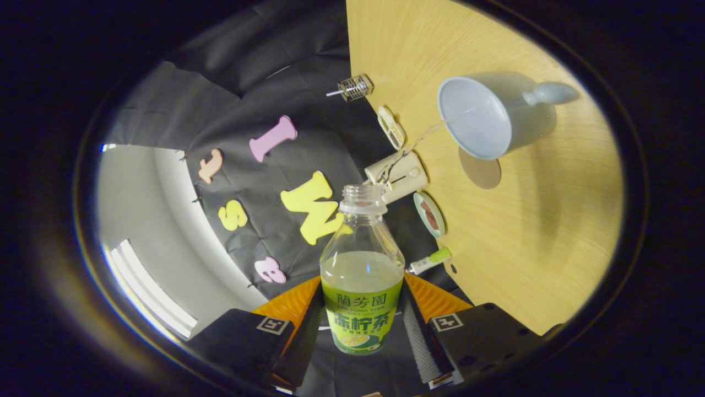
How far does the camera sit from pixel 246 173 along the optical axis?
0.840m

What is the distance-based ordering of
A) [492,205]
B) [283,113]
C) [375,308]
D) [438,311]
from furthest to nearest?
[283,113]
[492,205]
[375,308]
[438,311]

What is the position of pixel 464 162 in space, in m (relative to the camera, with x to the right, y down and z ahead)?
(0.221, -0.093, 0.312)

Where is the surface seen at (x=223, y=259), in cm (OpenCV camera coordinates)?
(-109.0, 53.9, 105.5)

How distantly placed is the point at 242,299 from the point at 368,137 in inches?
73.04

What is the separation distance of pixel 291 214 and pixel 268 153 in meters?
0.394

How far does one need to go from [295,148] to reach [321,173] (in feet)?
0.644

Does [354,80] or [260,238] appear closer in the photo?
[354,80]

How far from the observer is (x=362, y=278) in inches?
3.93

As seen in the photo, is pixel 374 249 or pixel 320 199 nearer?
pixel 374 249

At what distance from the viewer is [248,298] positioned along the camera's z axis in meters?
1.156

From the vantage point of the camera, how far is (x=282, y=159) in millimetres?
807

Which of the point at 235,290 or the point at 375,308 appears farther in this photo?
the point at 235,290

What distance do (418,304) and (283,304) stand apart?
0.278 ft

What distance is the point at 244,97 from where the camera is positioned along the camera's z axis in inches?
27.22

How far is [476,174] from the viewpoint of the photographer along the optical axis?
28.8cm

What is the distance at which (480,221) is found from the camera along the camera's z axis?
351mm

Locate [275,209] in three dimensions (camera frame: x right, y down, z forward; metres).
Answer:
(-0.445, 0.048, 0.890)

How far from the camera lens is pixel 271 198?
873mm

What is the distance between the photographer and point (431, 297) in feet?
0.303

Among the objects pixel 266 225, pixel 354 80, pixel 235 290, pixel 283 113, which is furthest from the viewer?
pixel 235 290

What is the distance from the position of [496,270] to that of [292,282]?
3.763 feet

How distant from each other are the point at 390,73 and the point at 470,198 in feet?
1.424
